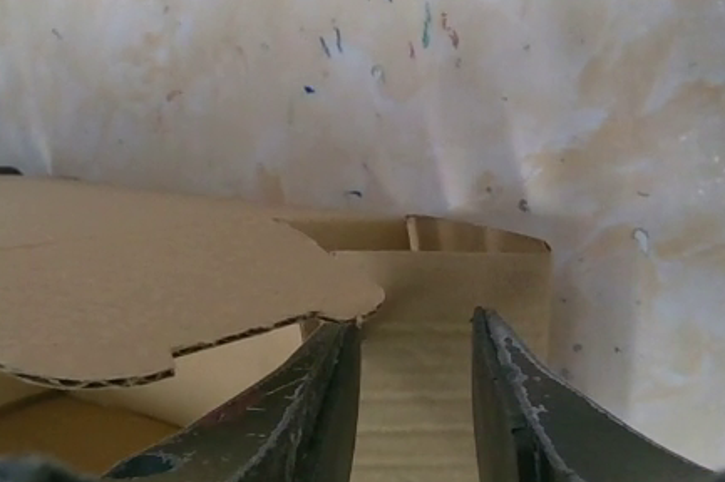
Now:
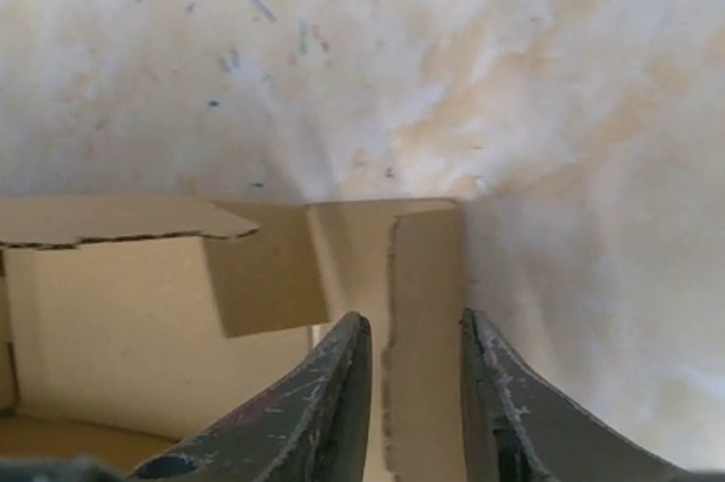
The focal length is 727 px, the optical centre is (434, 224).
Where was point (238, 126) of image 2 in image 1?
[337, 121]
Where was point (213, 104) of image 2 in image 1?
[308, 91]
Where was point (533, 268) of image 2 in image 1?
[698, 349]
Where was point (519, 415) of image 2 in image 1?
on the gripper
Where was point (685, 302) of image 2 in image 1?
out of view
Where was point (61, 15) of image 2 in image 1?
out of view
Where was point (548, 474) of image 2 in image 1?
on the gripper
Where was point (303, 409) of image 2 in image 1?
on the gripper
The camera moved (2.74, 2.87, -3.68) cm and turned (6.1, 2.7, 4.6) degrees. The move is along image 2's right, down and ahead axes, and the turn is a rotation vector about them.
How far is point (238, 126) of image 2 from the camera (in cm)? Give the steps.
In image 1: (337, 121)
Lens distortion: small
Corrected for the turn = (337, 121) rotated by (-6.1, -2.7, -4.6) degrees = (298, 208)
Parallax in y = 208 - 126 = 82 px
Pixels from centre = 208 - 224 = -16 px
Depth = (focal length * move down - pixels from centre * move ahead) / parallax = (727 * 2.87 - (-16) * (-3.68)) / 82 = (2086.49 - 58.88) / 82 = 2027.61 / 82 = 24.7 cm
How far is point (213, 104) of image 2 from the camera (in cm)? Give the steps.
In image 1: (308, 91)
Lens distortion: small
Corrected for the turn = (308, 91) rotated by (-6.1, -2.7, -4.6) degrees = (267, 181)
Parallax in y = 181 - 104 = 77 px
Pixels from centre = 181 - 224 = -43 px
Depth = (focal length * move down - pixels from centre * move ahead) / parallax = (727 * 2.87 - (-43) * (-3.68)) / 77 = (2086.49 - 158.24) / 77 = 1928.25 / 77 = 25.0 cm
